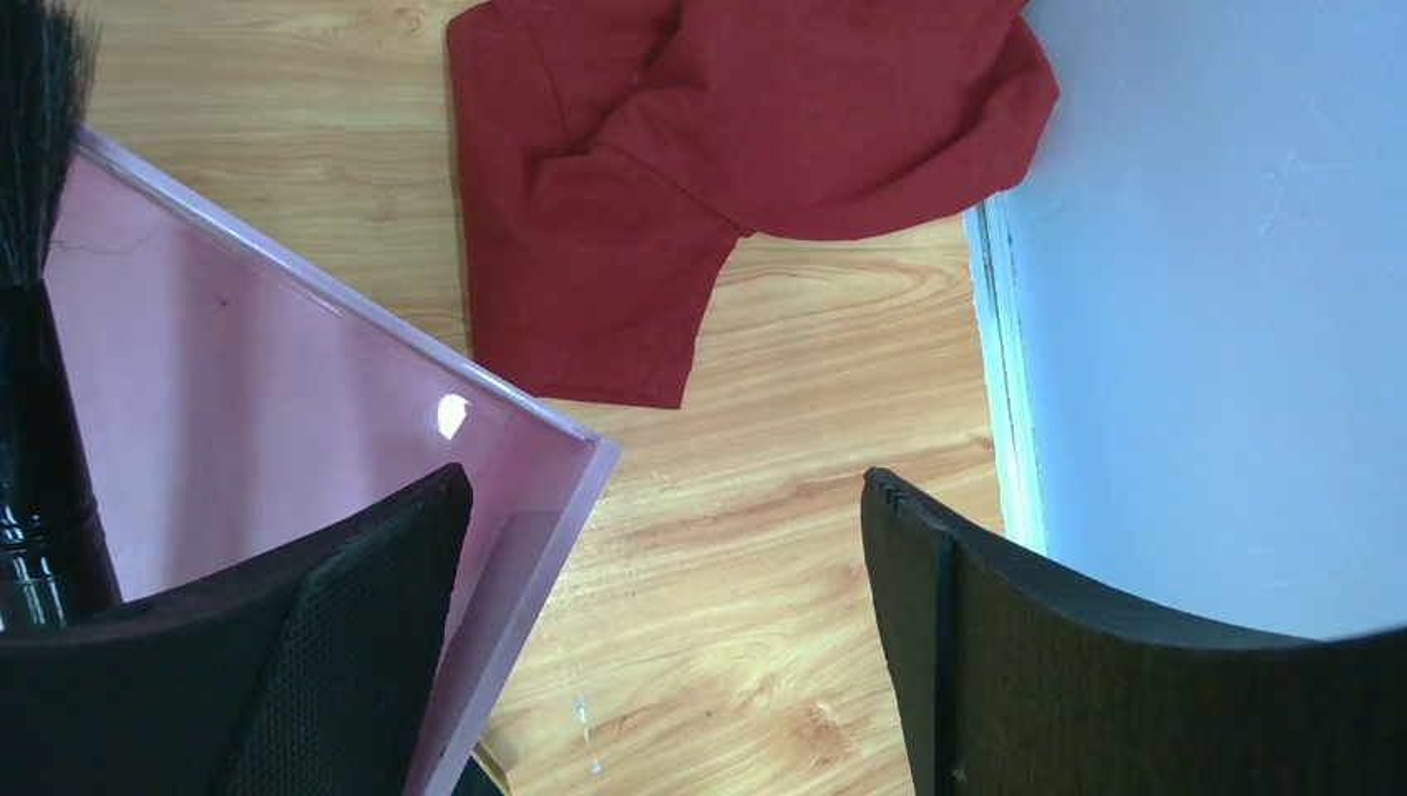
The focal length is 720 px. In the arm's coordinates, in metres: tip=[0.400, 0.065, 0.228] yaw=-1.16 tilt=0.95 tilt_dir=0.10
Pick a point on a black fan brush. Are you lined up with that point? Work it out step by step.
Black fan brush: at (42, 521)
Where the gripper would land if lowered vertically: (515, 441)
Gap right in the picture ≈ -0.099 m
Gap up in the picture ≈ 0.001 m
Picture right, in the arm's axes = (cos(yaw), sin(yaw)) = (cos(-1.16), sin(-1.16)) = (0.399, -0.917)
Picture up, in the arm's axes = (-sin(yaw), cos(yaw)) = (0.917, 0.399)
Move = gap right · picture right + gap up · picture up = -0.099 · (0.399, -0.917) + 0.001 · (0.917, 0.399) = (-0.039, 0.091) m
Target = tip + move = (0.400, 0.065) + (-0.039, 0.091) = (0.361, 0.156) m
Length of the move = √((-0.039)² + 0.091²) = 0.099 m
Lined up (within 0.02 m)? 0.099 ≥ 0.02, so no
